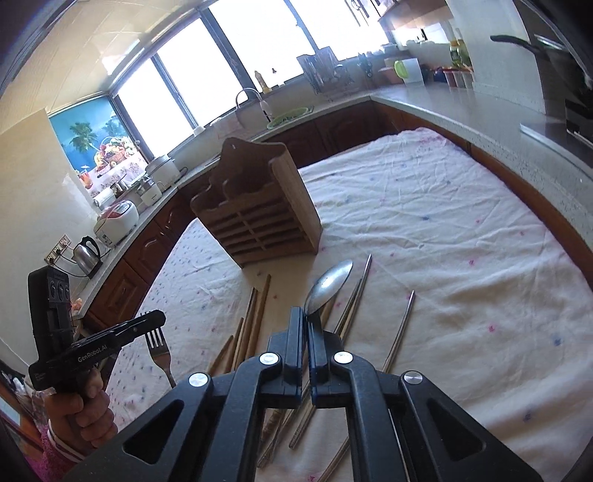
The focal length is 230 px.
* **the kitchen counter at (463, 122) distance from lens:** 13 inches
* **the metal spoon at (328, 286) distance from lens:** 4 inches
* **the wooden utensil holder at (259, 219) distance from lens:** 12 inches
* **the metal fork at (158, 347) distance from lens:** 8 inches
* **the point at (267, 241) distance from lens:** 13 inches
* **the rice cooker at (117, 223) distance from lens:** 40 inches
